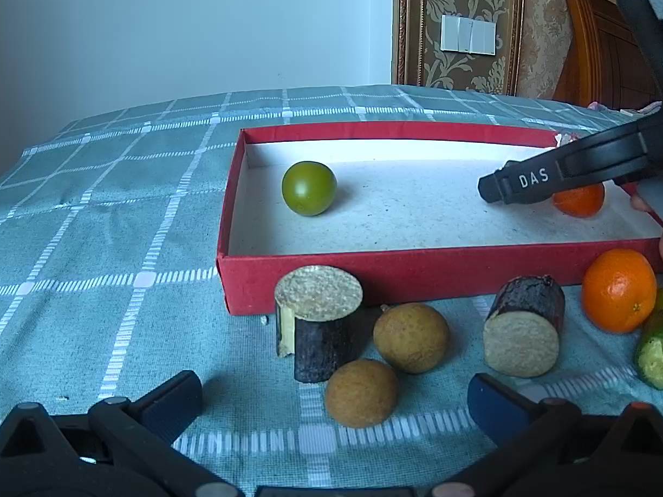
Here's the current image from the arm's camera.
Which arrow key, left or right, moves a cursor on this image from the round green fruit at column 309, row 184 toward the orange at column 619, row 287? right
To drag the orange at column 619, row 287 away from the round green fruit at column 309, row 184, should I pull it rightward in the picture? yes
